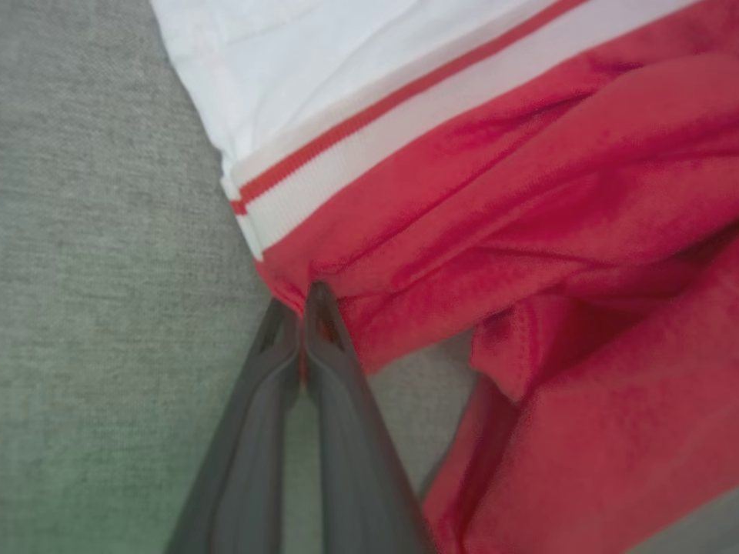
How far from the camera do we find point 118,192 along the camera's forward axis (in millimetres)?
81

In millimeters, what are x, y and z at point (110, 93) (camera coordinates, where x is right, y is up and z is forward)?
(-62, 44, 81)

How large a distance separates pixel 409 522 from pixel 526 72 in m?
0.12

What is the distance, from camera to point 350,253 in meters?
0.10

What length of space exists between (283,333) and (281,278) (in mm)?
18

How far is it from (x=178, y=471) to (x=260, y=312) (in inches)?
1.73

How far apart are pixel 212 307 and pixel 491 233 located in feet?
0.26

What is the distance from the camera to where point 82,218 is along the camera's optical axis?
7.8 cm

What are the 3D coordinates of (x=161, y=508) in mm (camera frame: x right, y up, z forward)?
(-51, -57, 87)

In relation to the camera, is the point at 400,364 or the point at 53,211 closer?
the point at 53,211

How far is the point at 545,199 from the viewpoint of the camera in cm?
11.5

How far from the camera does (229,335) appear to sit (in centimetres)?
9.1

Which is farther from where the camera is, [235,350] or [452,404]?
[452,404]

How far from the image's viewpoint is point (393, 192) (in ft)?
0.34

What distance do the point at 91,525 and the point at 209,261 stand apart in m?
0.07

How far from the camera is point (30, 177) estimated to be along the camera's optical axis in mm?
74

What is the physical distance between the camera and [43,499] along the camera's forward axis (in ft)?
0.25

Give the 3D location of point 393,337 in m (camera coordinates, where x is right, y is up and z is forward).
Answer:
(0.006, -0.016, 0.103)

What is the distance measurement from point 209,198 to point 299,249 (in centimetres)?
2.6

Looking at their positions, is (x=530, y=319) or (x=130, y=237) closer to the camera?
(x=130, y=237)

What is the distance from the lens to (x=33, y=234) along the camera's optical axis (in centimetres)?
7.5
